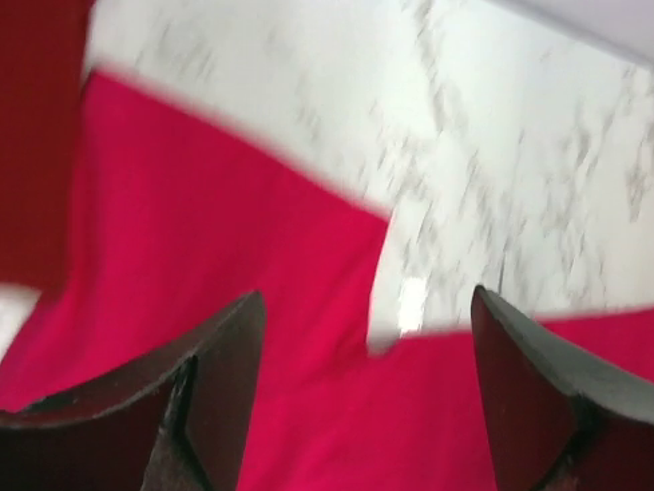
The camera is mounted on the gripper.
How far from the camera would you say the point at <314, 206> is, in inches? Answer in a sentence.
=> The estimated depth of the point at <314, 206> from the camera is 12.7 in.
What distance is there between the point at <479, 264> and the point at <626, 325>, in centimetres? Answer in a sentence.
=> The actual distance between the point at <479, 264> and the point at <626, 325> is close to 19.3 cm.
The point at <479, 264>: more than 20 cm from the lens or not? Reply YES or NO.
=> YES
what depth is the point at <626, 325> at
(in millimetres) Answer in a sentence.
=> The range from the camera to the point at <626, 325> is 464 mm.
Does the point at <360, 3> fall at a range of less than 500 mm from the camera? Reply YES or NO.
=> YES
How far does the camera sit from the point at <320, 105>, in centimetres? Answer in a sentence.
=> Seen from the camera, the point at <320, 105> lies at a depth of 31.8 cm.
